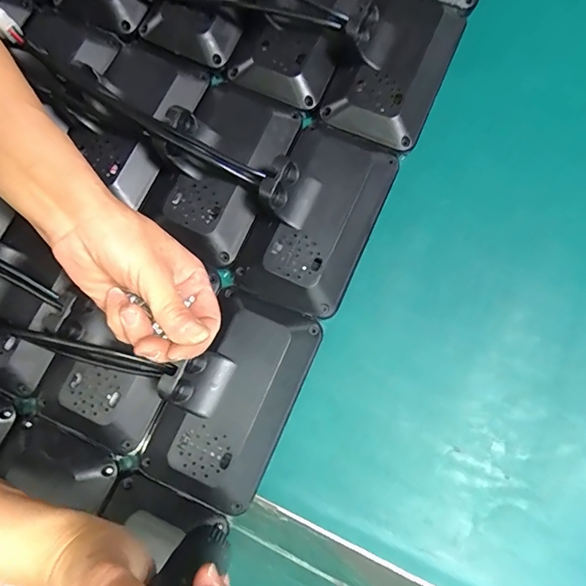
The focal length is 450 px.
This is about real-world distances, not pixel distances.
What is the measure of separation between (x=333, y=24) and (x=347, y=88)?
0.173 feet

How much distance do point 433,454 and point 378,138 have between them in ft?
0.88

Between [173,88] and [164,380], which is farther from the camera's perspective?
[173,88]

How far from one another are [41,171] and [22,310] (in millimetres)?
131

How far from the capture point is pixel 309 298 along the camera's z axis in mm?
360

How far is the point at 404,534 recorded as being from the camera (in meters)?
0.34

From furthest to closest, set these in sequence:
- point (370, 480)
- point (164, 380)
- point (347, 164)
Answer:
point (347, 164)
point (370, 480)
point (164, 380)

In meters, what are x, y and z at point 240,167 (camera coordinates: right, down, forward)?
(-0.041, -0.099, 0.353)

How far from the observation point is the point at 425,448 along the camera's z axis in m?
0.35

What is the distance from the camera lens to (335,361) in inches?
14.68

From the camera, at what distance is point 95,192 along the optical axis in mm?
269

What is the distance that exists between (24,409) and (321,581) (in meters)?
0.27

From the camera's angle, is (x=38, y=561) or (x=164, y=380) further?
(x=164, y=380)

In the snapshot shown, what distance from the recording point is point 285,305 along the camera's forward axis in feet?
1.21

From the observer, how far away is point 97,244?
0.858 ft

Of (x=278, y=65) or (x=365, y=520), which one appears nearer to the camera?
(x=365, y=520)

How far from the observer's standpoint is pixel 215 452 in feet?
1.07

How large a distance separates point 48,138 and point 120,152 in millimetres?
101

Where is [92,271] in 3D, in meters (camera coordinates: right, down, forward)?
(-0.125, -0.013, 0.277)

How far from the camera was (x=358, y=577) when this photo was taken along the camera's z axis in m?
0.34

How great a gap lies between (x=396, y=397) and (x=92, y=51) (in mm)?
412

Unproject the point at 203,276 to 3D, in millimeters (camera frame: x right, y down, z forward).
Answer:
(-60, -11, 297)

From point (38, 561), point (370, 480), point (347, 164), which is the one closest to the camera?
point (38, 561)
